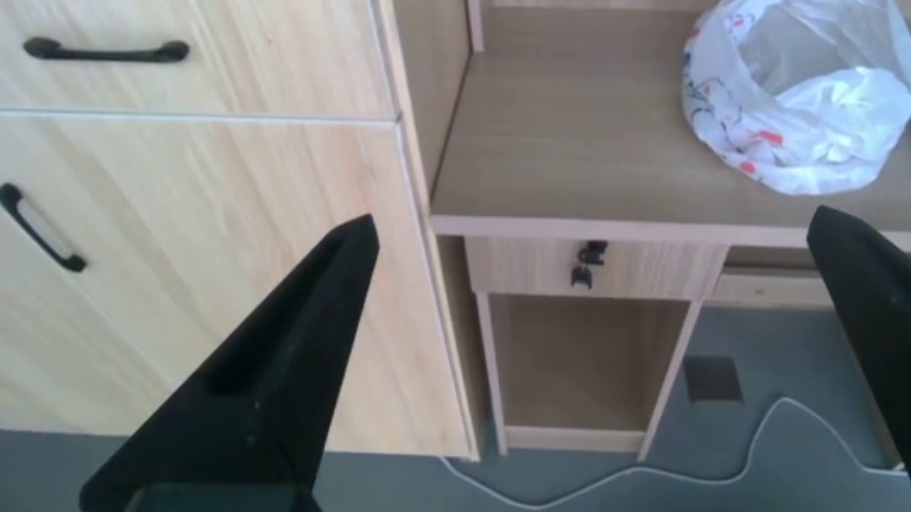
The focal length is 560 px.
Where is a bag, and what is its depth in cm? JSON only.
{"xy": [803, 49], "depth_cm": 65.2}
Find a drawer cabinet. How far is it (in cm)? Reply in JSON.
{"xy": [201, 193], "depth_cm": 51.0}
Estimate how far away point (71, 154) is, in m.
0.482
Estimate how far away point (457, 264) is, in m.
0.647
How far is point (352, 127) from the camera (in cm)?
44.9
